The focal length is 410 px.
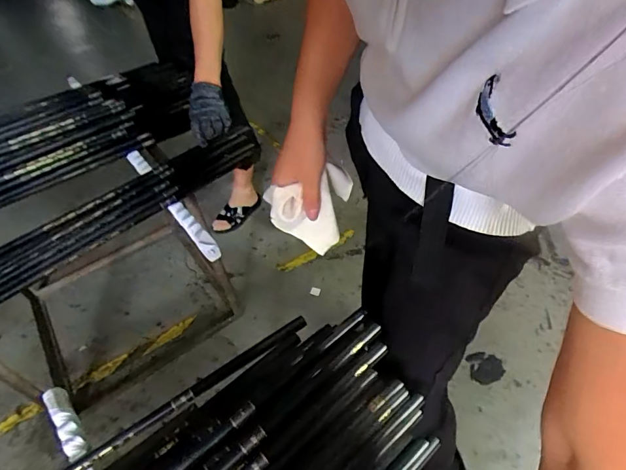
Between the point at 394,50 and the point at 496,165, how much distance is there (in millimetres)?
136

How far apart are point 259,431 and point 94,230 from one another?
19.82 inches

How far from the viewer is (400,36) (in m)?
0.29

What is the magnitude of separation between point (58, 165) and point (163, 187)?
0.841 feet

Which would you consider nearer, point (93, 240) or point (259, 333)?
point (93, 240)

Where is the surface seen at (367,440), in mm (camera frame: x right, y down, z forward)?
(69, 260, 519)

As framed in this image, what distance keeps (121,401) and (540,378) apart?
1.13m

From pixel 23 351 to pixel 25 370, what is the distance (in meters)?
0.06

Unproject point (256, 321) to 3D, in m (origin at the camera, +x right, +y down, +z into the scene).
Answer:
(-0.168, 0.259, 1.244)

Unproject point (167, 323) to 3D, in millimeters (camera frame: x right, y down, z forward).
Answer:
(-444, 269, 1290)

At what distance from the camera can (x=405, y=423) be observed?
540 mm

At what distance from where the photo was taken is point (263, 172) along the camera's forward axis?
171.8 cm

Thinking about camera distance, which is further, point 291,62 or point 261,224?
point 291,62

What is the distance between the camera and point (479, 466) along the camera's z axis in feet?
3.09

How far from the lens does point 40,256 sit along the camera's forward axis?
2.500 ft

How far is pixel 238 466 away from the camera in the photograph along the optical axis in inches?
18.97

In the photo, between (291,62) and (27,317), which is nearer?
(27,317)

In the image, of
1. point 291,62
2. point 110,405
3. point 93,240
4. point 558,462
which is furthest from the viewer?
point 291,62

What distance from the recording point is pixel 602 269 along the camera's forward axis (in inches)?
7.00

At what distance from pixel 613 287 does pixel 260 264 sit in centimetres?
126.7

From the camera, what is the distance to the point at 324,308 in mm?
1280

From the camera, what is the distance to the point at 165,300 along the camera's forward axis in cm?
135.8

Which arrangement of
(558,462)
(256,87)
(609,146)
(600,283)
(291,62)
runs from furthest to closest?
(291,62), (256,87), (558,462), (600,283), (609,146)
